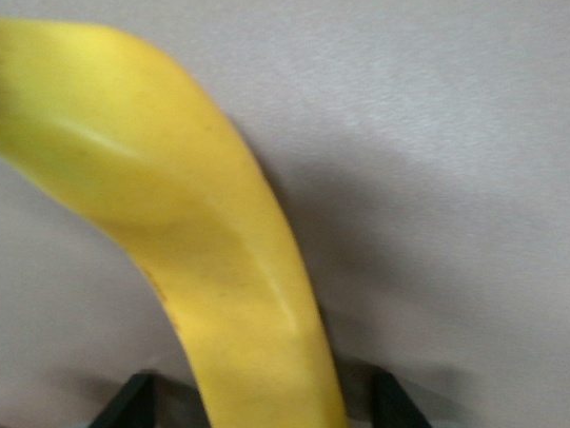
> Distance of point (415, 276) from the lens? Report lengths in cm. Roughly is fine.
13 cm
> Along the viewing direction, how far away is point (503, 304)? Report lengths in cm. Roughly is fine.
13 cm
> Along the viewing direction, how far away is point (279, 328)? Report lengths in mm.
106 mm
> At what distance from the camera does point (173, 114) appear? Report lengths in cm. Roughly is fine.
9 cm
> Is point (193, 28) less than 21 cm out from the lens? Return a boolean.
true
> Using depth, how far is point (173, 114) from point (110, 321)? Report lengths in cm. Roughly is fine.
9 cm
